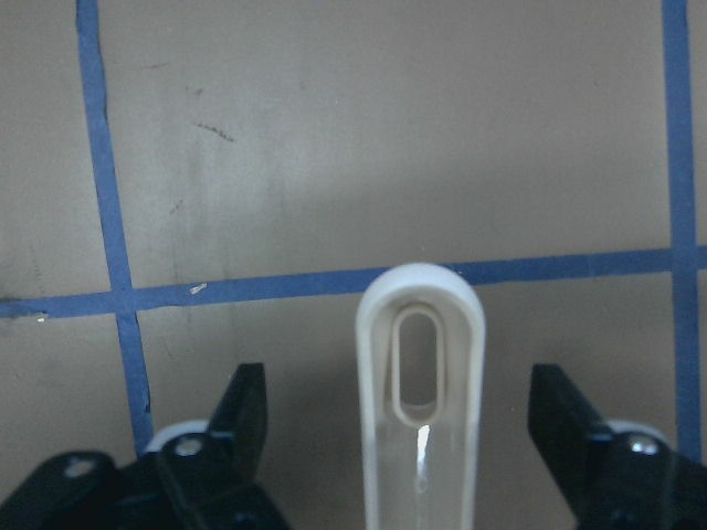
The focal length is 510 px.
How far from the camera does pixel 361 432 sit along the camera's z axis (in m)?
0.22

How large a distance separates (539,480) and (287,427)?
4.28 inches

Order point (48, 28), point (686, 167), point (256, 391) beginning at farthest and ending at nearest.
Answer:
point (48, 28) → point (686, 167) → point (256, 391)

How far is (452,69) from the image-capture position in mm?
209

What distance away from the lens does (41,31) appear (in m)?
0.23

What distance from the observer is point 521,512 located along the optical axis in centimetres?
21.5

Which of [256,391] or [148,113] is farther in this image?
[148,113]

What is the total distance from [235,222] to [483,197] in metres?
0.10

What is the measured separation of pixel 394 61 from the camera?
21.1 cm

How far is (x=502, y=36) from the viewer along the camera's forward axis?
20.7 centimetres

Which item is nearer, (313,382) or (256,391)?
(256,391)

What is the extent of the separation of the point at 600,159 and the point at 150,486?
0.19m

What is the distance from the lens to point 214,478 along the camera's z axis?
0.09 metres

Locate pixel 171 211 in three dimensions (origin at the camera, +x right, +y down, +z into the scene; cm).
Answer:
(-8.1, -2.3, 22.3)

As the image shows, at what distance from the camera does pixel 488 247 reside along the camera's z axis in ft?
0.69

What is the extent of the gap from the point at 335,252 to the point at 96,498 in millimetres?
138

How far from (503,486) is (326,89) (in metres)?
0.18

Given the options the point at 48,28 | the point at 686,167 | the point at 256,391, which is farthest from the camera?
the point at 48,28

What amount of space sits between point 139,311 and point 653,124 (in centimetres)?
22.9

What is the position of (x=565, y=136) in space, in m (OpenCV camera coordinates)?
(0.084, -0.052, 0.206)

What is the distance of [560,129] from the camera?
20.7 cm

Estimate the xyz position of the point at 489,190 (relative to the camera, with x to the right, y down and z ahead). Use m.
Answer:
(0.054, -0.030, 0.210)

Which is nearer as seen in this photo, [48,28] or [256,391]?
[256,391]
